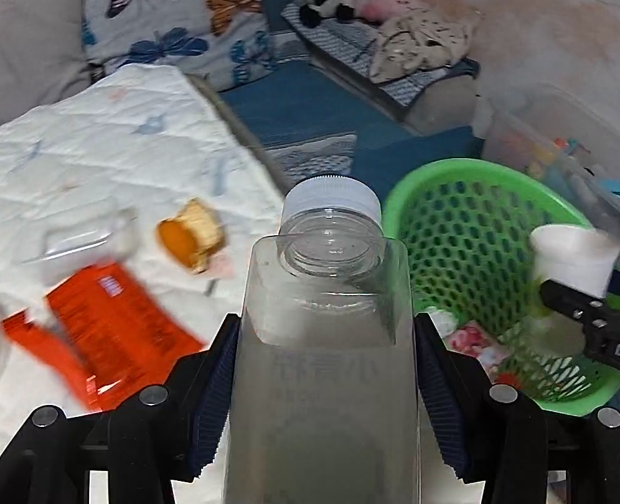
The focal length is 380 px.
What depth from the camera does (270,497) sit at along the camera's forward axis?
0.266ft

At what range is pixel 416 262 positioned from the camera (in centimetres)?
44.0

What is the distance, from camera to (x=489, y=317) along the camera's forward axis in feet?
1.560

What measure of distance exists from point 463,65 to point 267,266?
100.1 centimetres

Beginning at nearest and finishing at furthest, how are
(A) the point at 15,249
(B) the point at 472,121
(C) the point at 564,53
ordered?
1. (A) the point at 15,249
2. (C) the point at 564,53
3. (B) the point at 472,121

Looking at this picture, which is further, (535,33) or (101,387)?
(535,33)

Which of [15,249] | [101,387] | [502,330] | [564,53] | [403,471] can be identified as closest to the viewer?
[403,471]

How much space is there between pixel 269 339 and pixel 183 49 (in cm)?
106.6

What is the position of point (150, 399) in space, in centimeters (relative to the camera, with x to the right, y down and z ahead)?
(-3.6, 3.4, 7.7)

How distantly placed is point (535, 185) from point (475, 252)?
0.115 m

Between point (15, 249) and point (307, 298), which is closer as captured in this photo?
point (307, 298)

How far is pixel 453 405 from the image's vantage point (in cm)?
7.9

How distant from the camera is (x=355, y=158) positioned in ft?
2.788

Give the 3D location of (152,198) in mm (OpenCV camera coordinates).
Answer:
(-134, -44, 305)

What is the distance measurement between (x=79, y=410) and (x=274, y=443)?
0.170m

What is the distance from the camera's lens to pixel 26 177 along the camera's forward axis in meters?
0.313

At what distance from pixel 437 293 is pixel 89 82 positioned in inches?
39.23

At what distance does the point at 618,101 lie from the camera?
602 mm

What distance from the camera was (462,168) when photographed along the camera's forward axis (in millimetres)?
357

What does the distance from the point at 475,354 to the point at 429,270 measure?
12.4 centimetres

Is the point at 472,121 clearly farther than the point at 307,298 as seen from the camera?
Yes

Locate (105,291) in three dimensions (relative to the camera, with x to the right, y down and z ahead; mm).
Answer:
(-133, 28, 225)

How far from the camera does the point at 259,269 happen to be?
0.390 ft
